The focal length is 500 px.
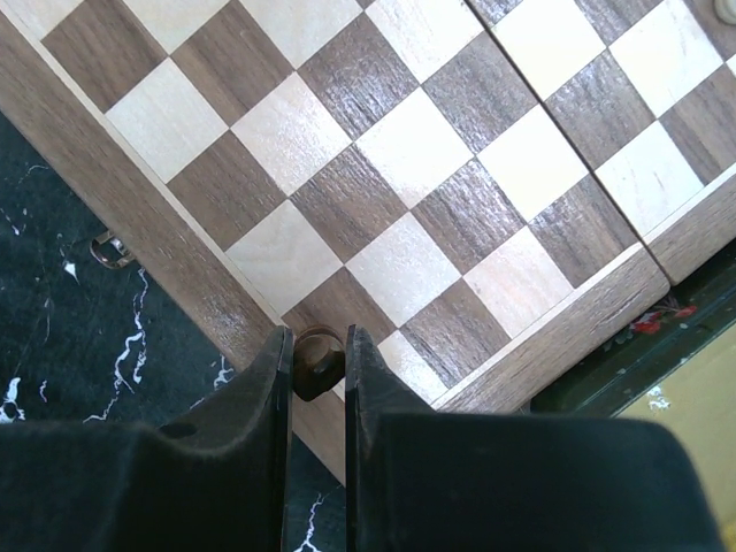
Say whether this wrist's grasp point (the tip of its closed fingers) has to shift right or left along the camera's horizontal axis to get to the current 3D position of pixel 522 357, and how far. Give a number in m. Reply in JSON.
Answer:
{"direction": "right", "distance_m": 0.071}

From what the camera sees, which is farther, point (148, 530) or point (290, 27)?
point (290, 27)

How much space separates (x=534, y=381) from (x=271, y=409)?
131 mm

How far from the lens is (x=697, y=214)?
18.3 centimetres

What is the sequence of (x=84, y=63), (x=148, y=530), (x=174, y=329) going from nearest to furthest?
(x=148, y=530) → (x=84, y=63) → (x=174, y=329)

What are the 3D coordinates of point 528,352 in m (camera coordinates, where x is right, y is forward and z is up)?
(0.059, 0.186, -0.028)

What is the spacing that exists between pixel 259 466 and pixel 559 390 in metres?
0.151

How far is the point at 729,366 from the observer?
21.6cm

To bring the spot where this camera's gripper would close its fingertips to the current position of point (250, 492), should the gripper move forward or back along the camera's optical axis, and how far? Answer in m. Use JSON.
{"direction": "back", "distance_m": 0.092}

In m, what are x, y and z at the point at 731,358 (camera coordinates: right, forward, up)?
(0.155, 0.216, -0.035)

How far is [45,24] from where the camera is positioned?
0.160m

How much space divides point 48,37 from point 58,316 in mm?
105

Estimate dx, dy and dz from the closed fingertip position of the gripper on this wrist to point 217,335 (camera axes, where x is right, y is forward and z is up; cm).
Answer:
(-4.1, 3.0, -0.2)

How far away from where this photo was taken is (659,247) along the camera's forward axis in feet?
0.604

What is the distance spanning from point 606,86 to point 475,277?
0.079m

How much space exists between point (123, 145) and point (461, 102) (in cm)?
11.6

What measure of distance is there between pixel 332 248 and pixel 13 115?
0.384ft

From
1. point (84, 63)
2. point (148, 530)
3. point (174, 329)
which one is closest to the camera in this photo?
point (148, 530)

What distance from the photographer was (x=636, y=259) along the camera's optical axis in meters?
0.184

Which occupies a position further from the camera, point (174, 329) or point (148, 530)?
point (174, 329)

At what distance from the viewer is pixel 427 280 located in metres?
0.180

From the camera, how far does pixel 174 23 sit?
0.533 feet

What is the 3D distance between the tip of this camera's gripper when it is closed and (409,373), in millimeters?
49

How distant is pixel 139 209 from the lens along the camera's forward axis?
17.0 centimetres

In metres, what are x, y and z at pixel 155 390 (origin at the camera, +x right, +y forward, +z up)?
(-0.089, 0.205, -0.048)

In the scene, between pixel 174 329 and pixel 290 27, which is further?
pixel 174 329

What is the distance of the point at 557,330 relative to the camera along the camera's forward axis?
0.186 meters
